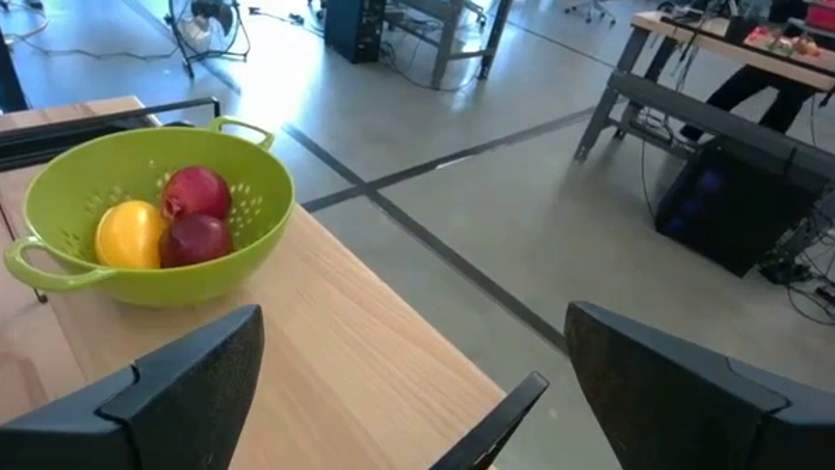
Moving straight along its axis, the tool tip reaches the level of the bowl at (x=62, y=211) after 17.3 cm.
